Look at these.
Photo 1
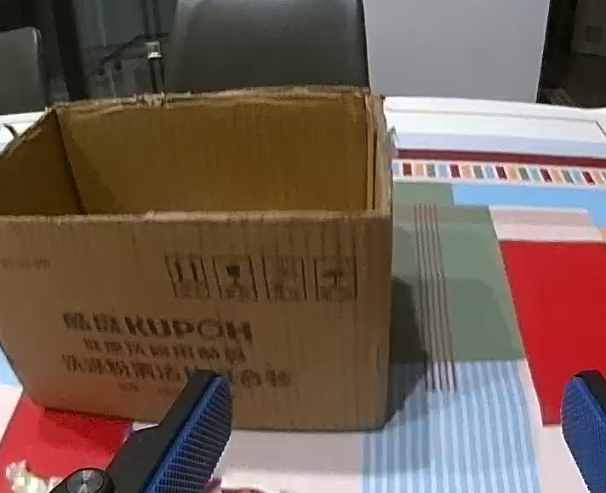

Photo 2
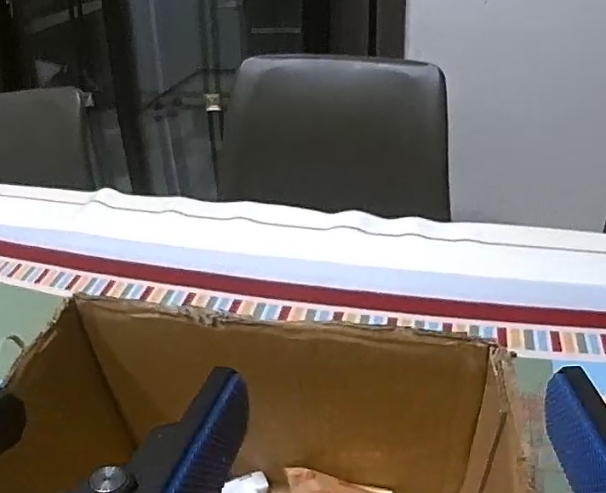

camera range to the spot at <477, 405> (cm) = 25
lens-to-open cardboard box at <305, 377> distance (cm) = 26
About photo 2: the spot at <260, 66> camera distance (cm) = 86
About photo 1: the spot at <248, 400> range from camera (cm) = 27
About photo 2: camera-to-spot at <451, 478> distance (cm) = 29
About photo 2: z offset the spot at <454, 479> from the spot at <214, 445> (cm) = 19
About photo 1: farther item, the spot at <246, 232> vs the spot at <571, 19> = spot at <571, 19>
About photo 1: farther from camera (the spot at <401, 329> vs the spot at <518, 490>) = spot at <401, 329>
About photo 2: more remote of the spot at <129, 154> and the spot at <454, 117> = spot at <129, 154>
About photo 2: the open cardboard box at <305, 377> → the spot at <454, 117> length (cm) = 112
